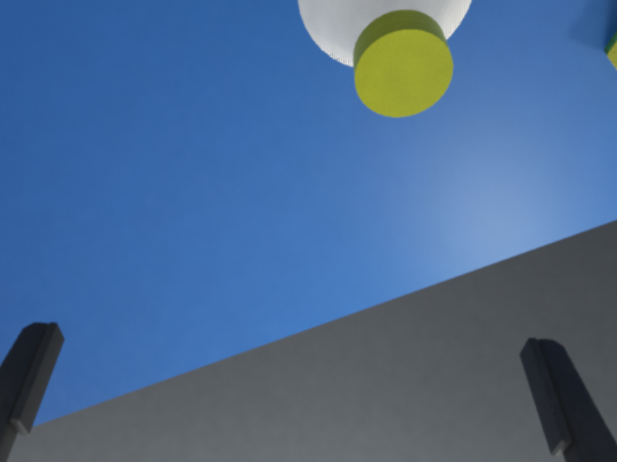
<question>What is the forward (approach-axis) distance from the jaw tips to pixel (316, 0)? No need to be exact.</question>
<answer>It's 15cm.</answer>
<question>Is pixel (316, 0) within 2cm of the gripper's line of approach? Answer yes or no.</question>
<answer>Yes.</answer>
